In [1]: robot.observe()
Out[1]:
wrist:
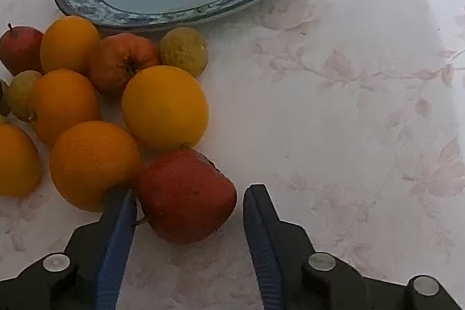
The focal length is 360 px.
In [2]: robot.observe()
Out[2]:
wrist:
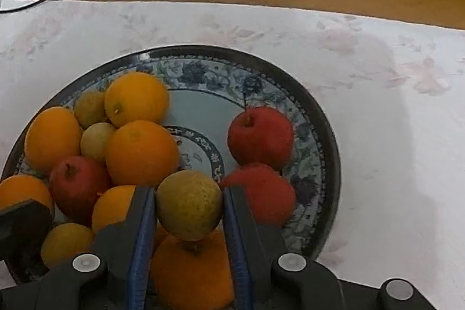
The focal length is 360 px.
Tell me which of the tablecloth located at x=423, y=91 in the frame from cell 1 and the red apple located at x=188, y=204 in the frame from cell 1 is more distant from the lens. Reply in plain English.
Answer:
The tablecloth is the more distant one.
